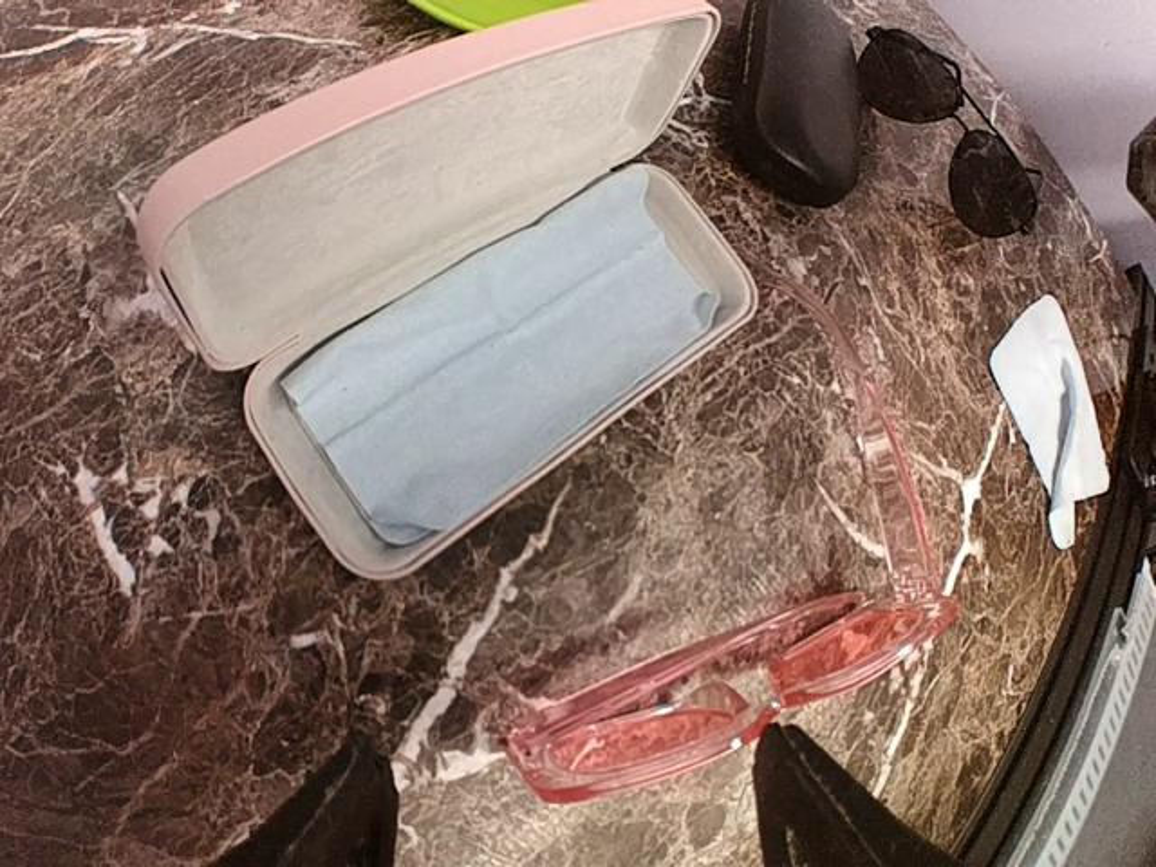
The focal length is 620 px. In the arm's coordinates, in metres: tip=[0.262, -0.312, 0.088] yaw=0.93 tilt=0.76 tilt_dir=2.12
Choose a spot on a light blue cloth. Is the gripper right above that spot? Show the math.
Light blue cloth: pixel (430, 405)
Going straight down, the gripper lands at: (484, 701)
Offset right in the picture: about -0.017 m
Offset up in the picture: about 0.082 m
Picture right, in the arm's axes = (cos(yaw), sin(yaw)) = (cos(0.93), sin(0.93)) = (0.598, 0.802)
Picture up, in the arm's axes = (-sin(yaw), cos(yaw)) = (-0.802, 0.598)
Move = offset right * picture right + offset up * picture up = -0.017 * (0.598, 0.802) + 0.082 * (-0.802, 0.598) = (-0.076, 0.035) m
New position = tip + move = (0.262, -0.312) + (-0.076, 0.035) = (0.186, -0.277) m
Length of the move = sqrt((-0.076)^2 + 0.035^2) = 0.084 m
Lined up (within 0.02 m)? 0.084 >= 0.02, so no
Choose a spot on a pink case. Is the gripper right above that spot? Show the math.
Pink case: pixel (318, 212)
Going straight down, the gripper lands at: (484, 701)
Offset right in the picture: about -0.052 m
Offset up in the picture: about 0.116 m
Picture right, in the arm's axes = (cos(yaw), sin(yaw)) = (cos(0.93), sin(0.93)) = (0.598, 0.802)
Picture up, in the arm's axes = (-sin(yaw), cos(yaw)) = (-0.802, 0.598)
Move = offset right * picture right + offset up * picture up = -0.052 * (0.598, 0.802) + 0.116 * (-0.802, 0.598) = (-0.124, 0.028) m
New position = tip + move = (0.262, -0.312) + (-0.124, 0.028) = (0.138, -0.284) m
Length of the move = sqrt((-0.124)^2 + 0.028^2) = 0.127 m
Lined up (within 0.02 m)? 0.127 >= 0.02, so no
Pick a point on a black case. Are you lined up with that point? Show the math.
Black case: pixel (797, 89)
Going straight down, the gripper lands at: (484, 701)
Offset right in the picture: about 0.118 m
Offset up in the picture: about 0.229 m
Picture right, in the arm's axes = (cos(yaw), sin(yaw)) = (cos(0.93), sin(0.93)) = (0.598, 0.802)
Picture up, in the arm's axes = (-sin(yaw), cos(yaw)) = (-0.802, 0.598)
Move = offset right * picture right + offset up * picture up = 0.118 * (0.598, 0.802) + 0.229 * (-0.802, 0.598) = (-0.113, 0.232) m
New position = tip + move = (0.262, -0.312) + (-0.113, 0.232) = (0.149, -0.080) m
Length of the move = sqrt((-0.113)^2 + 0.232^2) = 0.258 m
Lined up (within 0.02 m)? 0.258 >= 0.02, so no
